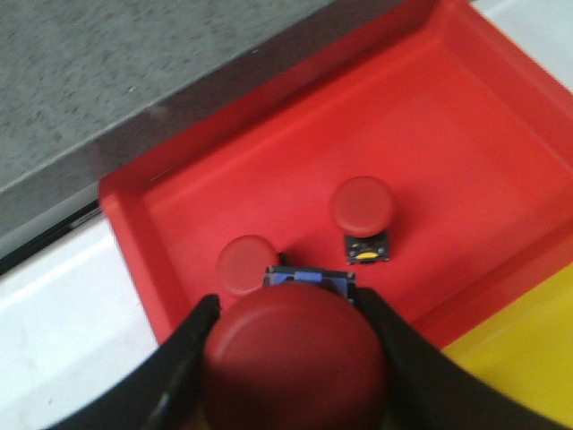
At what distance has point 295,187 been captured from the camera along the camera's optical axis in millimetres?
357

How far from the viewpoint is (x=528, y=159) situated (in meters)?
0.328

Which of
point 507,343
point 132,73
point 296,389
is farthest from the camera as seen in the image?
point 132,73

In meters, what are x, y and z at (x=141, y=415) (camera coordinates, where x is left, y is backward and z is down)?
(0.021, -0.065, 0.031)

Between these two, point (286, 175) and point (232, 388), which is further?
point (286, 175)

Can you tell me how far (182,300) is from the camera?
330 mm

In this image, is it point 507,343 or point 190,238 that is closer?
point 507,343

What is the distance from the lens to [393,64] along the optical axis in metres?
0.382

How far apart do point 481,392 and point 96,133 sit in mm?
288

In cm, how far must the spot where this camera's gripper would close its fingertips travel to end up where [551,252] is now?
22.5

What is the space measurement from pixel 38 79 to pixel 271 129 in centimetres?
18.0

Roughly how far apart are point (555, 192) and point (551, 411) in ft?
0.475

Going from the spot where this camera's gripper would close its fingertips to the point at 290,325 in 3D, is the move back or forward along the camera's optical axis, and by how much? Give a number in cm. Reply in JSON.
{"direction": "back", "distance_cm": 3.4}

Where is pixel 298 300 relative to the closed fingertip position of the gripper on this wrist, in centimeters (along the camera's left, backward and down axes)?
(0.0, 3.2, -1.3)

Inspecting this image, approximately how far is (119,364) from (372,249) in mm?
206

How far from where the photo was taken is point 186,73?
302 millimetres

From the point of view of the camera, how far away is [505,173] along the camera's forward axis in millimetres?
327

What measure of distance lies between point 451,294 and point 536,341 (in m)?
0.057

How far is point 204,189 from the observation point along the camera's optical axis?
1.218 ft

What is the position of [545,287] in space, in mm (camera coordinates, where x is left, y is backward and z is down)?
(-172, -292, 54)

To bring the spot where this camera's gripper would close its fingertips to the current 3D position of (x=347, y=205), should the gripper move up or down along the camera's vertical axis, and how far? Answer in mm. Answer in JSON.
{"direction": "up", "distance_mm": 31}

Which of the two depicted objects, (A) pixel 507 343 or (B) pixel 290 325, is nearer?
(B) pixel 290 325

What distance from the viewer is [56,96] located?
0.316 m

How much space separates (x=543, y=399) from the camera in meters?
0.271

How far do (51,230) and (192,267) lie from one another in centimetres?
13.3

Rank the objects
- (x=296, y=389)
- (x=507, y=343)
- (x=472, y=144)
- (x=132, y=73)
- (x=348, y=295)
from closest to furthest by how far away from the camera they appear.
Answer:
(x=296, y=389), (x=348, y=295), (x=507, y=343), (x=132, y=73), (x=472, y=144)

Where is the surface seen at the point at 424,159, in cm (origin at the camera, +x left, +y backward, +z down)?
(-10.9, -34.3, -3.5)
